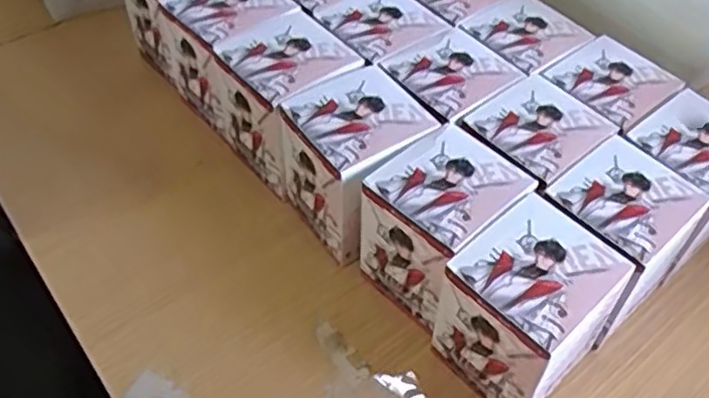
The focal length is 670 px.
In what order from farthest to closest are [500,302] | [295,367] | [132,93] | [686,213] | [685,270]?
[132,93], [685,270], [295,367], [686,213], [500,302]

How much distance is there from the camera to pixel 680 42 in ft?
1.920

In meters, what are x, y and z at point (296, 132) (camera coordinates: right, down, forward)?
(-0.040, -0.047, 0.478)

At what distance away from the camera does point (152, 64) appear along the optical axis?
26.20 inches

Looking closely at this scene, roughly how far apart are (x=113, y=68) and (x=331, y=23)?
10.17 inches

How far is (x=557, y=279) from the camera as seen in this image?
0.382m

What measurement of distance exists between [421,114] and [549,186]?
0.106 metres

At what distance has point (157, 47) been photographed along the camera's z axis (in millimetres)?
636

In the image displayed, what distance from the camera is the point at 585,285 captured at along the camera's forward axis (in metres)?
0.380

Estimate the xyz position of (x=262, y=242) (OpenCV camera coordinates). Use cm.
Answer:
(-7.3, 3.4, 53.9)

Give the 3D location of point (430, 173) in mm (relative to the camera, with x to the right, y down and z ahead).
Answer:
(50, -17, 436)

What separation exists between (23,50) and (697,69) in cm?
65.9

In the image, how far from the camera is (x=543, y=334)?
36.2 cm

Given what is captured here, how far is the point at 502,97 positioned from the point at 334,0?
0.577ft

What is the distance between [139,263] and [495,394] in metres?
0.276

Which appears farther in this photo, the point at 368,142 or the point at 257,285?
the point at 257,285

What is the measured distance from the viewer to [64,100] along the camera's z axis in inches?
25.33

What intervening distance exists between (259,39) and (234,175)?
129mm

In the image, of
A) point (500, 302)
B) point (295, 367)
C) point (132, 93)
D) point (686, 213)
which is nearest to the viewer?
point (500, 302)

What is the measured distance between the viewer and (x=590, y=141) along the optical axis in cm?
46.0

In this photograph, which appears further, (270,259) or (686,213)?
(270,259)

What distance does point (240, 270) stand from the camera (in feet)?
1.707

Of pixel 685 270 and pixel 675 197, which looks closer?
pixel 675 197
